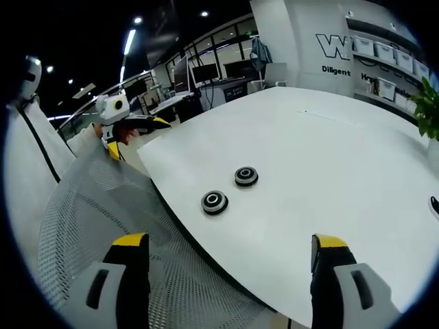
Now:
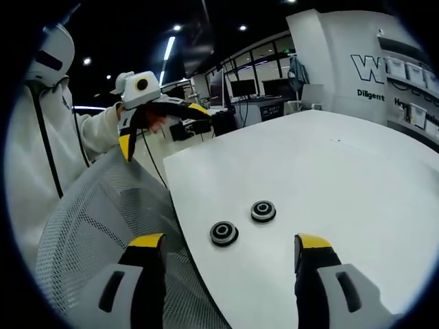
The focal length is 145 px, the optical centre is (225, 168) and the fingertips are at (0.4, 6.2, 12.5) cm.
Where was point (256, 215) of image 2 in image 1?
[239, 180]
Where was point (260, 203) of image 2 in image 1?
[242, 169]
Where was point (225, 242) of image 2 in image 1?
[217, 210]
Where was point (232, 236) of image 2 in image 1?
[223, 203]
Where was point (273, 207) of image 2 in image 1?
[255, 171]
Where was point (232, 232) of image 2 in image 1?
[222, 200]
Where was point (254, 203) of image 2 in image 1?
[237, 169]
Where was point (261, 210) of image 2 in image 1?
[244, 175]
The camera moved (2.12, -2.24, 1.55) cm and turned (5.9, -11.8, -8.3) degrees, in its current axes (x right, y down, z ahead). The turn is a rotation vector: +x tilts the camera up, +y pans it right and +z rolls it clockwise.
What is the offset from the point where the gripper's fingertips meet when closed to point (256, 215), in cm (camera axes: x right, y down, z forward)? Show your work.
Match in image 1: (239, 180)
Lens distortion: too large to triangulate
Estimated depth ≈ 22.8 cm
Right of the camera ≈ 5.1 cm
Down from the camera ≈ 7.8 cm
From the fingertips = (right, down, depth) - fingertips = (5.1, 7.8, 22.8) - (0.4, 6.2, 12.5) = (4.7, 1.6, 10.3) cm
Between the fingers? no
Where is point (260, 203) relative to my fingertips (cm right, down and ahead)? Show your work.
Match in image 1: (242, 169)
Lens distortion: too large to triangulate
Estimated depth ≈ 24.7 cm
Right of the camera ≈ 6.2 cm
Down from the camera ≈ 6.3 cm
From the fingertips = (right, down, depth) - fingertips = (6.2, 6.3, 24.7) - (0.4, 6.2, 12.5) = (5.8, 0.1, 12.2) cm
Between the fingers? no
